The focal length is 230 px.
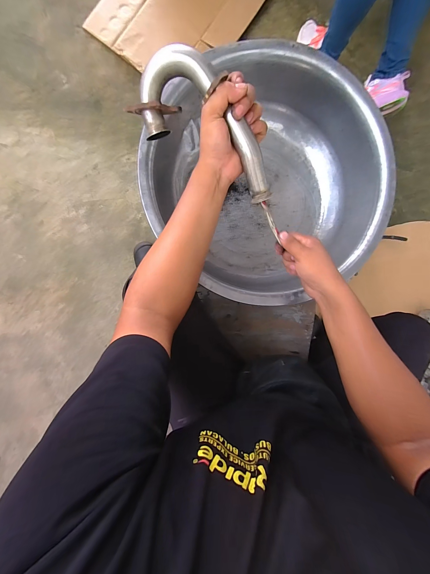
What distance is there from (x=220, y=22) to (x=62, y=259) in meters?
1.116

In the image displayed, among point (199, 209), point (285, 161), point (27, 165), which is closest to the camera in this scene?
point (199, 209)

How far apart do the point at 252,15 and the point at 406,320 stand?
4.139 ft

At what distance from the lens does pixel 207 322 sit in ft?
1.543

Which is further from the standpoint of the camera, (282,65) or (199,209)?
(282,65)

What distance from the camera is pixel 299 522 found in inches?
7.21

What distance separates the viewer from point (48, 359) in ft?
2.896

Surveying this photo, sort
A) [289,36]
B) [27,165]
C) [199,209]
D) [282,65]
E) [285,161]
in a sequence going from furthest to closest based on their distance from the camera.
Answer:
[289,36] > [27,165] > [285,161] > [282,65] > [199,209]

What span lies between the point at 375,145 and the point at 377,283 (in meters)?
0.666

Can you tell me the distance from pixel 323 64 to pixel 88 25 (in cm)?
96.0

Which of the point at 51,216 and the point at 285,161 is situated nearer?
the point at 285,161

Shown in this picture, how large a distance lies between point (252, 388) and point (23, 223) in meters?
1.008

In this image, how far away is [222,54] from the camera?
0.421 m

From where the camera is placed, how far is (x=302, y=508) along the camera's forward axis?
19.4 cm

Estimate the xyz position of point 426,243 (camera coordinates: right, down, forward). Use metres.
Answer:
(0.957, -0.195, 1.018)

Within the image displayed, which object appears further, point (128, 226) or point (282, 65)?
point (128, 226)

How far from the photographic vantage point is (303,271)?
14.30 inches

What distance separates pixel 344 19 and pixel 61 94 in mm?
1005

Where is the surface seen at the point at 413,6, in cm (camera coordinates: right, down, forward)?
(58.1, -81.8, 65.8)

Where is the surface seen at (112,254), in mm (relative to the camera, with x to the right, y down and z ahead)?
(-408, -127, 893)

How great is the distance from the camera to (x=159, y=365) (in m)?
0.247

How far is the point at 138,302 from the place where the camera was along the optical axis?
301mm

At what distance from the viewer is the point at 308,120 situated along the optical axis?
53.3cm
